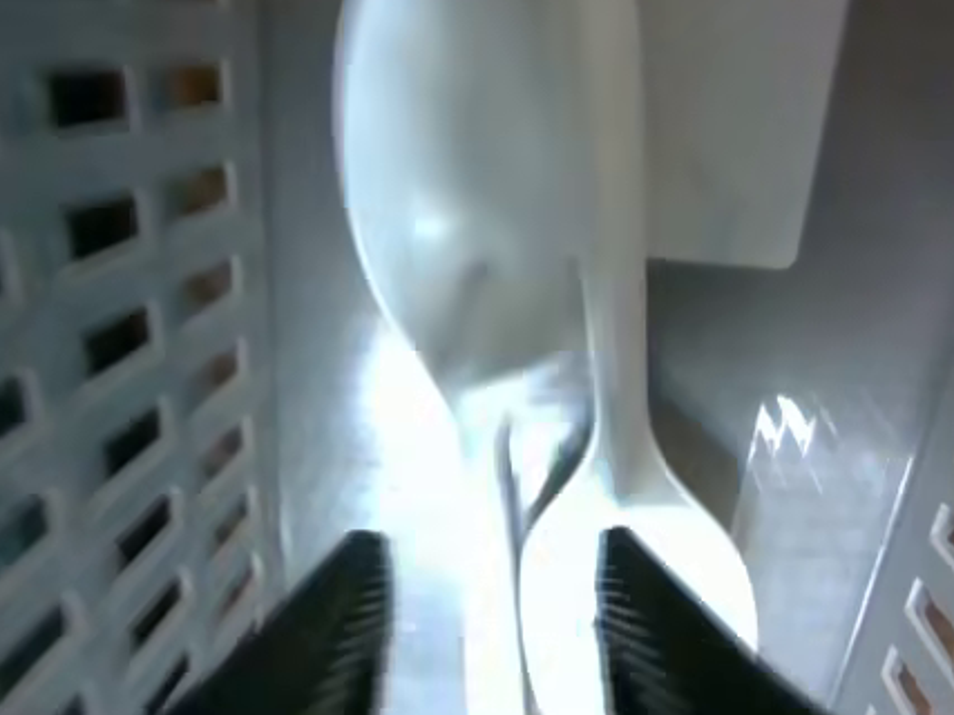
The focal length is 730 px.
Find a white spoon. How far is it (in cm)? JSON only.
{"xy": [441, 235], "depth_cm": 10.6}
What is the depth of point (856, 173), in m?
0.099
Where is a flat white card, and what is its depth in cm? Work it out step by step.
Pixel: (742, 124)
Edges: (649, 94), (830, 94)
Span in the image = 830 − 649 = 181 px
Real span ≈ 2.4 cm
Depth = focal length × real span ÷ span in the image = 730 × 2.4 ÷ 181 = 9.7 cm
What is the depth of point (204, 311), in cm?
10.1
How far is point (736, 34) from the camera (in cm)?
9.5
